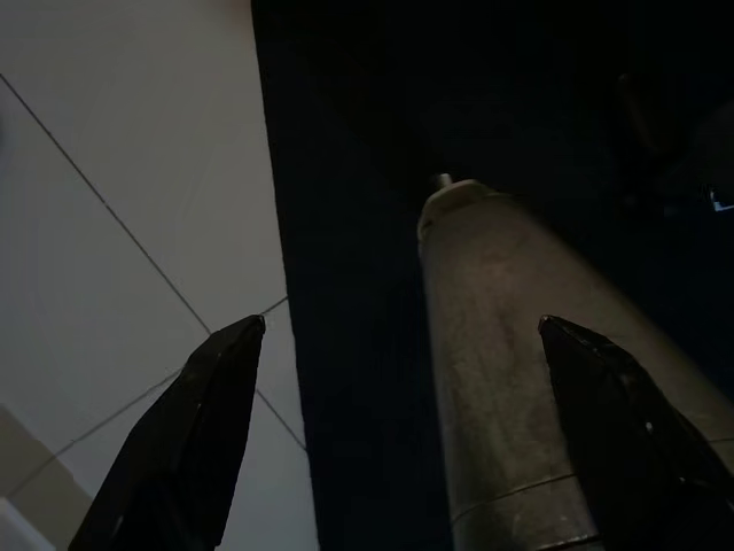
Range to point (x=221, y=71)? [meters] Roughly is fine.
Around 0.55 m

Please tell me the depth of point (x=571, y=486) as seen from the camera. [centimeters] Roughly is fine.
Around 10 cm

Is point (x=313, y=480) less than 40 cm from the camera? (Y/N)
N

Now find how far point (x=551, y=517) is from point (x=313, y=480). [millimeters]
Around 657 mm

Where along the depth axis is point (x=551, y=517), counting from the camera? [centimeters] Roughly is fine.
Around 10 cm

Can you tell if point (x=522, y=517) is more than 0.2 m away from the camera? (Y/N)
N

